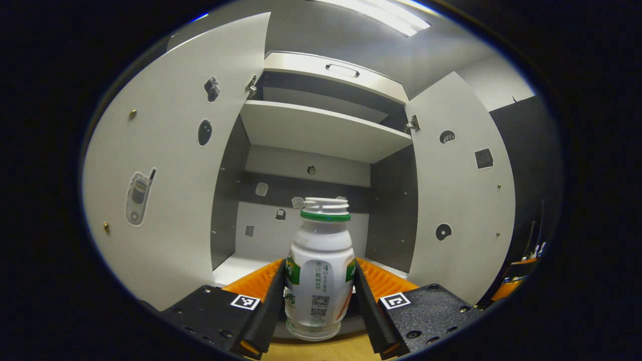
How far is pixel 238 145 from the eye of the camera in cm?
40.1

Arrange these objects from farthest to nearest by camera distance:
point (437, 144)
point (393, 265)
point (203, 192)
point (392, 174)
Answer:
point (392, 174), point (393, 265), point (437, 144), point (203, 192)

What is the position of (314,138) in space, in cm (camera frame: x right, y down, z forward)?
(-1.7, -15.6, 47.4)

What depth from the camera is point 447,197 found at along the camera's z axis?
0.892 ft

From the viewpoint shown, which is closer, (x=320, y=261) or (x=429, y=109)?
(x=320, y=261)

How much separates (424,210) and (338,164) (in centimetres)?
37.2

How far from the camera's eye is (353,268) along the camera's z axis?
0.108 meters

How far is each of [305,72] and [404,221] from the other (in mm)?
565

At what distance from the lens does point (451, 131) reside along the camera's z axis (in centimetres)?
26.0

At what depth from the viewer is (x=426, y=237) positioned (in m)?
0.308

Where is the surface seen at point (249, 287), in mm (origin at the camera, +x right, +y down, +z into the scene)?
(-48, 82, 80)

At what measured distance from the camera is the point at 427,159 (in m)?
0.343

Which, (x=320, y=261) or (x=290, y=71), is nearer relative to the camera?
(x=320, y=261)

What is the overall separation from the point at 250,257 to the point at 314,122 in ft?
1.692

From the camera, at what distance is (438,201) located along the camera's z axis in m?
0.296

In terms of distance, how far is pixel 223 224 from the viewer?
345 millimetres

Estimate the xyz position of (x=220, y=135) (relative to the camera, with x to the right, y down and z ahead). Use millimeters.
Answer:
(-167, -91, 224)

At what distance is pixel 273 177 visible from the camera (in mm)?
544

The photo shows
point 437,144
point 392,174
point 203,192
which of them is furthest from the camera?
point 392,174

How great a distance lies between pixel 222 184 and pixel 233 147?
11.5 cm

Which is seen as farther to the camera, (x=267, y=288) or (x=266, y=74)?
(x=266, y=74)

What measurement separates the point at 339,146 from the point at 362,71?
0.324m

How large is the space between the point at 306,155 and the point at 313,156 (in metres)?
0.025
